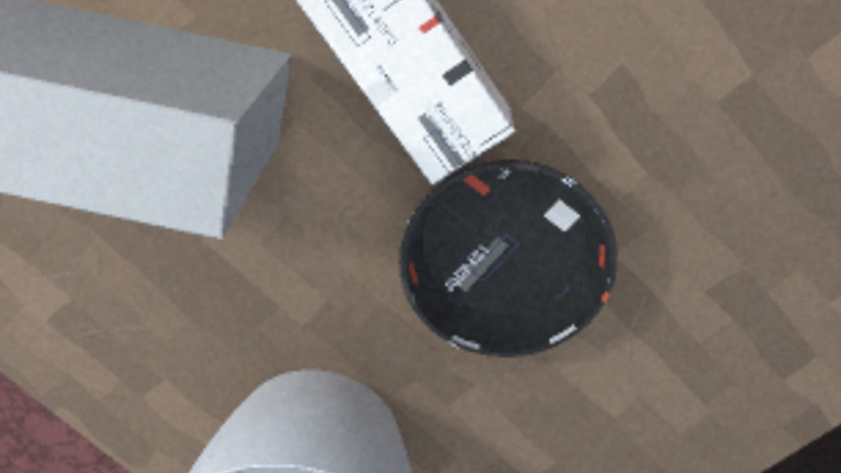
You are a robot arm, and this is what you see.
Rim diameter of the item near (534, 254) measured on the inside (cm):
9 centimeters
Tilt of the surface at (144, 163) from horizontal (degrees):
0°
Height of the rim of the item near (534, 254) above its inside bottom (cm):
2 centimeters
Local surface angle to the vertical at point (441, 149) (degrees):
90°
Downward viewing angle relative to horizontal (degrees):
65°
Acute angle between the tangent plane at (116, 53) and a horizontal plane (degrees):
90°
